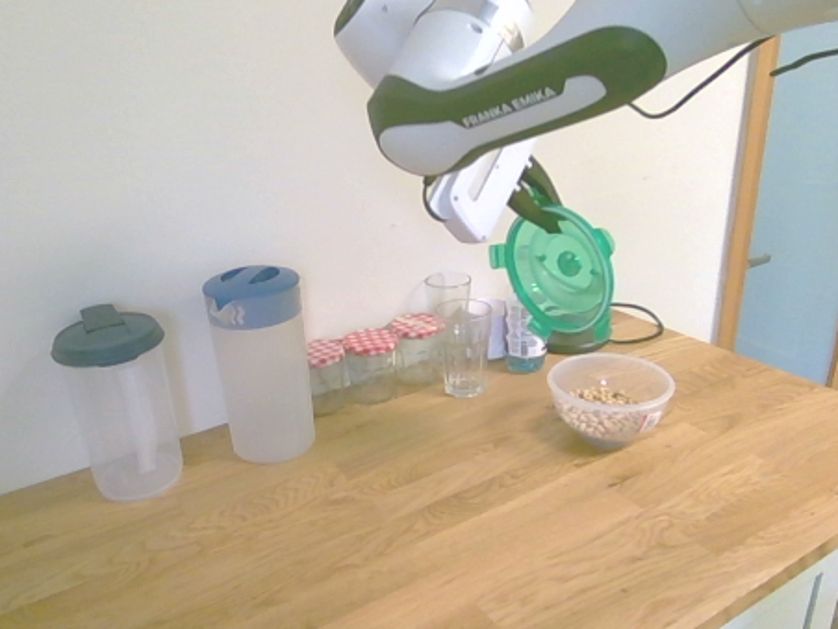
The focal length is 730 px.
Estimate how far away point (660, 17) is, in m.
0.446
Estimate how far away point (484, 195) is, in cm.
77.3
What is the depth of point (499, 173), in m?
0.780
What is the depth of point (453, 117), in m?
0.559
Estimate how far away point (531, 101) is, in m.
0.513
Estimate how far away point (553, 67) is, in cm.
48.6
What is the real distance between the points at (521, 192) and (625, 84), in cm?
33.7
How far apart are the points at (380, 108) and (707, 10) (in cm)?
25.3
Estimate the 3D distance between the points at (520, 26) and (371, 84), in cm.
15.2
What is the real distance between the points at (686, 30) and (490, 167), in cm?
33.1
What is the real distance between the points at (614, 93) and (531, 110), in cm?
6.1
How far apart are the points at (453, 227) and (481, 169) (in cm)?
6.6
